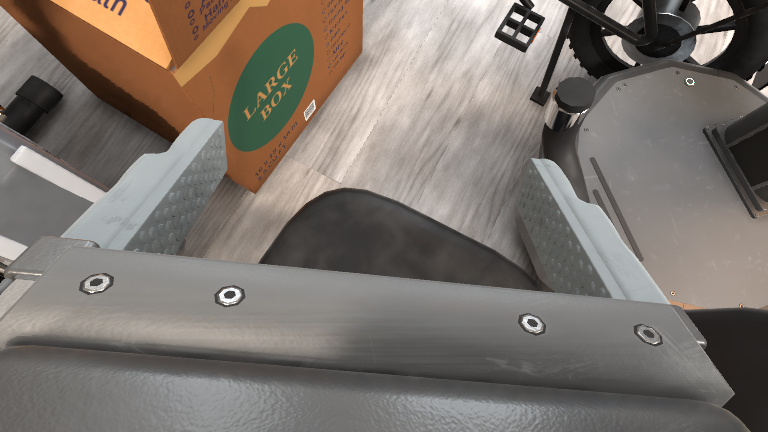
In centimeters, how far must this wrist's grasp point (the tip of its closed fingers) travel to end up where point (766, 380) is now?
25.9

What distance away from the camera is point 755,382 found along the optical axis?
249 millimetres

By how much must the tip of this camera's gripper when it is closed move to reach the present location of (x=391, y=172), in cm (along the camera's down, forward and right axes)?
(-8.3, 86.4, 2.0)

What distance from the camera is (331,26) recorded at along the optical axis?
0.881 metres

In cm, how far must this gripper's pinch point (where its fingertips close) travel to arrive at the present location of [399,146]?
89.8

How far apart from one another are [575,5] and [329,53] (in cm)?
52.5

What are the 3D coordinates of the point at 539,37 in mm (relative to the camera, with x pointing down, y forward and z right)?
(-476, 1160, 415)

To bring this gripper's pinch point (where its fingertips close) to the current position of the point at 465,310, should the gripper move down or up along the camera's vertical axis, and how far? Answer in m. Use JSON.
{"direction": "down", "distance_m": 0.036}

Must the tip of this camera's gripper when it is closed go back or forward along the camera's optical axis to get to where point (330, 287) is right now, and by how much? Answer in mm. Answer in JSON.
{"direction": "back", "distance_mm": 88}

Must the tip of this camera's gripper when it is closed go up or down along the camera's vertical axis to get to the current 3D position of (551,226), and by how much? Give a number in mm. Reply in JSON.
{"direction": "down", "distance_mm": 23}

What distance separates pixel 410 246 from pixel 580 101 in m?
0.213

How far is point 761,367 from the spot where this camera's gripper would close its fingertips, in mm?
261

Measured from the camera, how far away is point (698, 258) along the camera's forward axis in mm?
732

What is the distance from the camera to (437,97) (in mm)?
1091

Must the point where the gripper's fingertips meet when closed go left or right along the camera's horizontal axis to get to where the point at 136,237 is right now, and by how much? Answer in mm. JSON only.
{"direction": "left", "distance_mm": 54}

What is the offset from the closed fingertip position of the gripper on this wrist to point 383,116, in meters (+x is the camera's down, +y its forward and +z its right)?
(-0.224, 0.905, 0.001)

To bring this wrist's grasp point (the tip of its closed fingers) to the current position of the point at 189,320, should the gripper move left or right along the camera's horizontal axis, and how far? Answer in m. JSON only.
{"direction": "left", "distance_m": 0.027}

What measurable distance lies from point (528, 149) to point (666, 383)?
106.1 centimetres

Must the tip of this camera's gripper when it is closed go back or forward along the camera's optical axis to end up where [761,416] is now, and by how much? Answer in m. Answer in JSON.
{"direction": "forward", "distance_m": 0.075}

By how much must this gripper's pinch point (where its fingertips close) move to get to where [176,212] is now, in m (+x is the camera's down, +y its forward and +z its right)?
(0.019, -0.043, -0.054)
